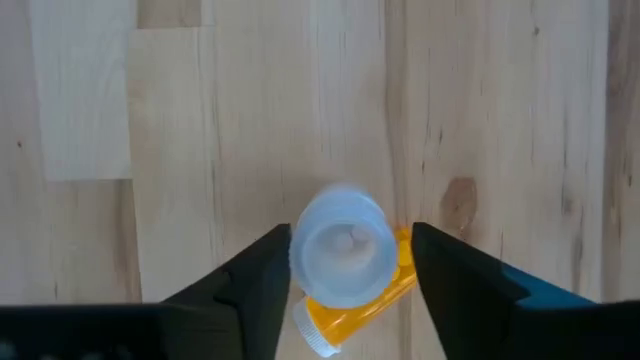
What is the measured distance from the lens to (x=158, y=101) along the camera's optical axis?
14.7cm

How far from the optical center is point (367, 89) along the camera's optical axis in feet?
0.472

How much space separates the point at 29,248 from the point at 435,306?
18.6cm

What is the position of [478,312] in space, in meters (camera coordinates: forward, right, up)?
(0.069, 0.033, -0.028)

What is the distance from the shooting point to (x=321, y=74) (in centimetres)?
14.4

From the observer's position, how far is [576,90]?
141 mm

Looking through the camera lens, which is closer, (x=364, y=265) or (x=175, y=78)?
(x=364, y=265)

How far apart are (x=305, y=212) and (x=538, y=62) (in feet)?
0.406

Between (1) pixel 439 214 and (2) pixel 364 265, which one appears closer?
(2) pixel 364 265

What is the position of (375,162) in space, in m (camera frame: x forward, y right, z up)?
(0.146, 0.022, 0.009)

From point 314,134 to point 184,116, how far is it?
6.0 cm

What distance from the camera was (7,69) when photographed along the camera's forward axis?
0.148m

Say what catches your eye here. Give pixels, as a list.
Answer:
- fallen orange vial (346, 313)

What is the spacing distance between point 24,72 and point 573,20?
0.808ft

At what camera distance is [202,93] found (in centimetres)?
14.6

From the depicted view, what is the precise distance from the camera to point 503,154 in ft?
0.474

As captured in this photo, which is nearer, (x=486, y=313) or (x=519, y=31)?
(x=486, y=313)

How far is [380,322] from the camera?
0.153 meters
